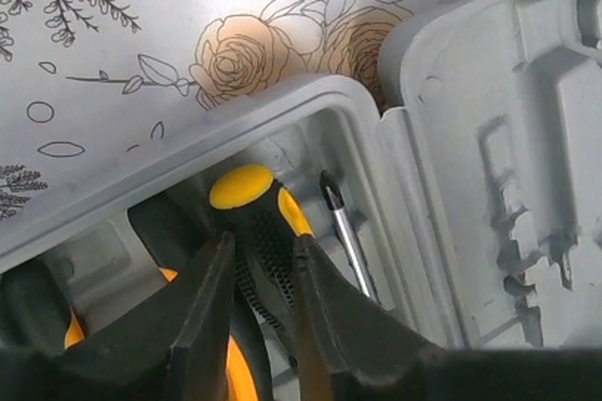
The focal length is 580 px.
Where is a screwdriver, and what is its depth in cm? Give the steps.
Location: (39, 312)
Opposite edges: (11, 325), (64, 295)
Size in the image = sqrt((64 - 11)**2 + (325 - 295)**2) = 61 px
Physical size ~ 1.4 cm
Distance from the camera = focal length * physical size / size in the image = 580 * 1.4 / 61 = 13.3 cm
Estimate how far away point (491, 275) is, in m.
0.22
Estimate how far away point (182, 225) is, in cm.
15.2
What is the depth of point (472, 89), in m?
0.19
